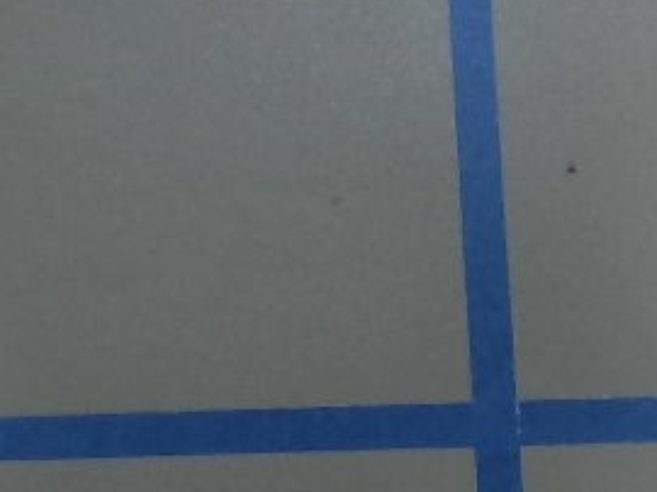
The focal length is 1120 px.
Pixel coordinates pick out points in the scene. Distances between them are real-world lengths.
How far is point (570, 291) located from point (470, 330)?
25 millimetres

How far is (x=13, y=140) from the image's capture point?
264 mm

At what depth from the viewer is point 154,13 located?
268 millimetres

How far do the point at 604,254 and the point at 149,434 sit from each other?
0.11m

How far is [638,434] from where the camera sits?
0.882 ft

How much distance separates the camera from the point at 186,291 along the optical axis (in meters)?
0.26

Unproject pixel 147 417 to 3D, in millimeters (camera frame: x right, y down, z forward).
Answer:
(-42, 40, 262)

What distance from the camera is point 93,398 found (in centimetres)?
26.2

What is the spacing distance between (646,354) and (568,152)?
0.05 meters

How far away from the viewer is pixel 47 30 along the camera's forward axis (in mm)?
266

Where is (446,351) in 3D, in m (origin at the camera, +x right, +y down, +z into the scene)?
(0.027, 0.024, 0.267)

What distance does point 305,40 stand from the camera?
26.9 cm

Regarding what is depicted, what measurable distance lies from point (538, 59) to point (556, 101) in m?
0.01

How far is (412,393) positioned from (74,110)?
0.10 m

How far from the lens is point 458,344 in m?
0.27

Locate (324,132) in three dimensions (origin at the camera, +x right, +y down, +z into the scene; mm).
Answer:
(-1, -27, 268)

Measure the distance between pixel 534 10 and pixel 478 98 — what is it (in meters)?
0.03

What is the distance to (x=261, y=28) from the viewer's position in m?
0.27
